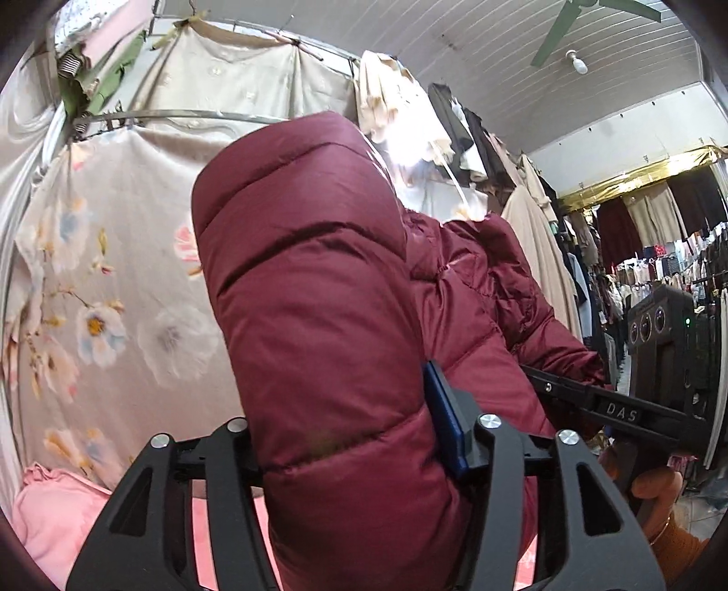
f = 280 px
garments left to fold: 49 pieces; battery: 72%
At what distance from the camera does the spot at 291,383 appear? -> approximately 68 millimeters
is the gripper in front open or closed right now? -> it's open, with its jaws apart and fabric between them.
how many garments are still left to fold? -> 49 pieces
Any idea how far the maroon quilted puffer jacket @ 318,318 is from the spot at 341,250? -> approximately 22 millimeters
How far does the camera sit from the spot at 128,262? -> approximately 493 millimeters
Estimate depth: the maroon quilted puffer jacket @ 318,318. -> approximately 73 millimeters
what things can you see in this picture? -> there's a maroon puffer jacket, a black gripper, a flower-patterned hanging cloth, pink fabric, lots of hanging clothes and part of a hand.
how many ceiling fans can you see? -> just one
